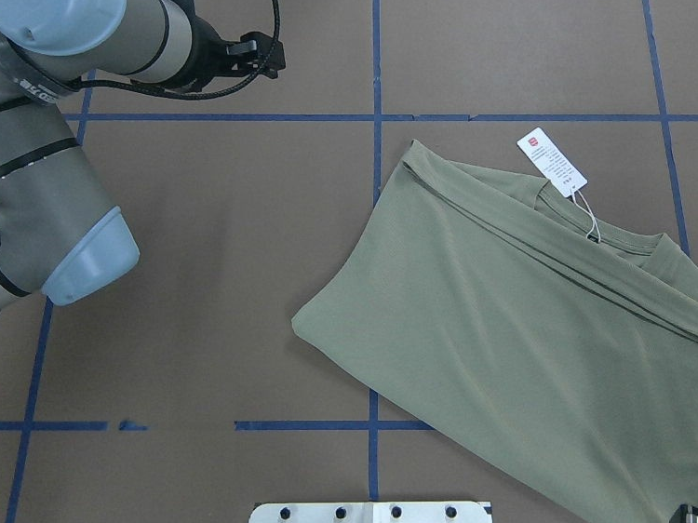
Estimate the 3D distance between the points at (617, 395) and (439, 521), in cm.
25.1
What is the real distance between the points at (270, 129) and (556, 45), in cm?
42.7
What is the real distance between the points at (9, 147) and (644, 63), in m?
0.806
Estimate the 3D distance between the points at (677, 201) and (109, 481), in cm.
77.2
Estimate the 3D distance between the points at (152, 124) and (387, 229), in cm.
35.7
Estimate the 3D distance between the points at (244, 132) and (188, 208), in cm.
12.8
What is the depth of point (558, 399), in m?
0.758
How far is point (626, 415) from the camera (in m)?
0.760
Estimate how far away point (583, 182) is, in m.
0.866
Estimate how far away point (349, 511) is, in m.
0.709
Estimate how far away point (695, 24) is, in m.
0.955
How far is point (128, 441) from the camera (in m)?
0.748
